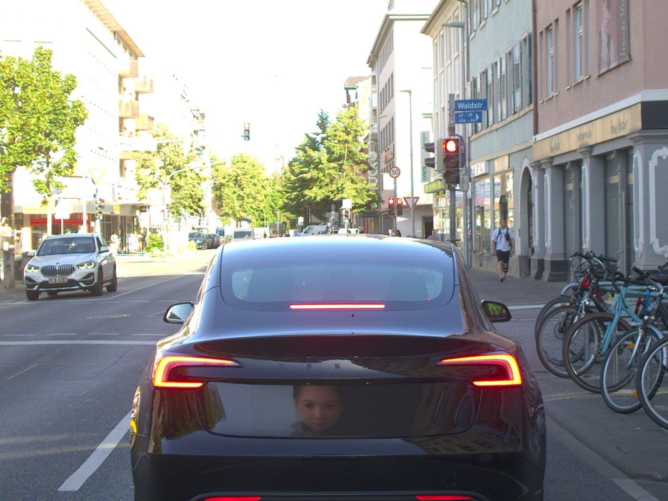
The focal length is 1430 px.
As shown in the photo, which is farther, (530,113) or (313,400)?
(530,113)

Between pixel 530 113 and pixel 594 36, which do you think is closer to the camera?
pixel 594 36

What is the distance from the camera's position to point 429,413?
18.6ft

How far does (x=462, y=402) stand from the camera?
5722 millimetres

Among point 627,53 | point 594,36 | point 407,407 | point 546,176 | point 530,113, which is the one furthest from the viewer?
point 530,113

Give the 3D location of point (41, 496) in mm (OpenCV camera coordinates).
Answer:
(-1661, 1385, 8121)

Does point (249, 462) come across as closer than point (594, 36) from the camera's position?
Yes

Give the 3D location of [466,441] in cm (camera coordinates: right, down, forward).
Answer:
(55, 79, 593)

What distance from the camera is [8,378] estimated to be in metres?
14.7

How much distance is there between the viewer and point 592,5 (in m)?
33.8

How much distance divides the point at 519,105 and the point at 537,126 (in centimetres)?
355

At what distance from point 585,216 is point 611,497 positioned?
27450mm

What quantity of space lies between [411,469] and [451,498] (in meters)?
0.20

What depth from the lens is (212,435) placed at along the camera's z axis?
5556 millimetres

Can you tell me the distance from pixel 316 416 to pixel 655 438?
4958 mm

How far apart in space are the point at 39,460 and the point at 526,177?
1400 inches

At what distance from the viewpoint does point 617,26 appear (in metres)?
30.5

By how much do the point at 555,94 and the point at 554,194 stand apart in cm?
272

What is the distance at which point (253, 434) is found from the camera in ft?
18.7

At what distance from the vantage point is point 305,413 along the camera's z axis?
5745 millimetres

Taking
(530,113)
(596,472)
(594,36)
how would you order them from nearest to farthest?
(596,472)
(594,36)
(530,113)

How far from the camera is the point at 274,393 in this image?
5.68 meters

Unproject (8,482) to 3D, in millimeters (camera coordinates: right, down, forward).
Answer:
(-1954, 1384, 8605)
